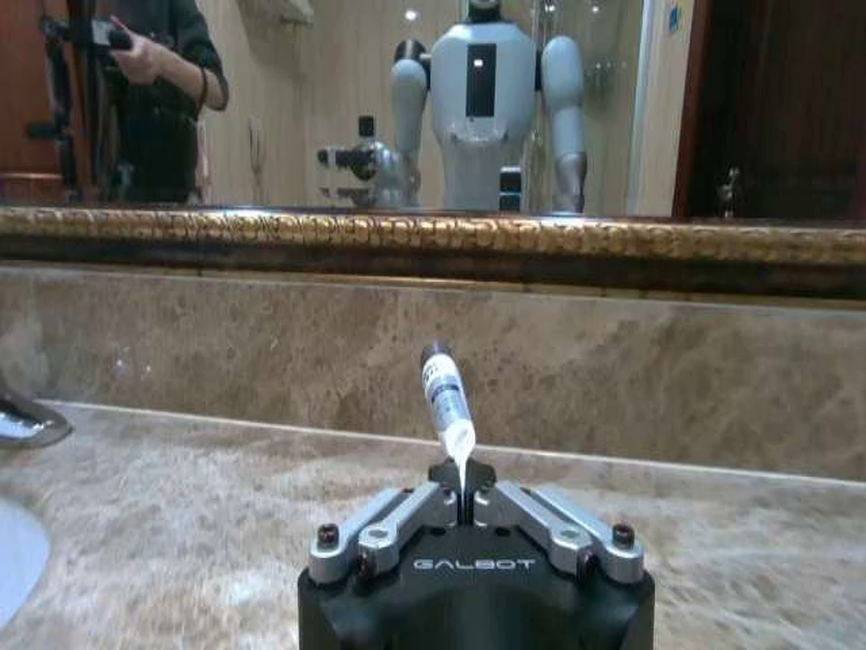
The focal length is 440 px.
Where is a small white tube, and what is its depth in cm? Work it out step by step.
Location: (447, 393)
Edge pixels: (433, 420), (469, 411)
Size in the image = √((469 − 433)² + (420 − 411)²) = 37 px
Actual size ≈ 1.9 cm
Distance = focal length × actual size ÷ size in the image = 440 × 1.9 ÷ 37 = 22.6 cm
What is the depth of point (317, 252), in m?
0.442
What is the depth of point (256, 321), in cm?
47.0
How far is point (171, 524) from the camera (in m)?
0.349
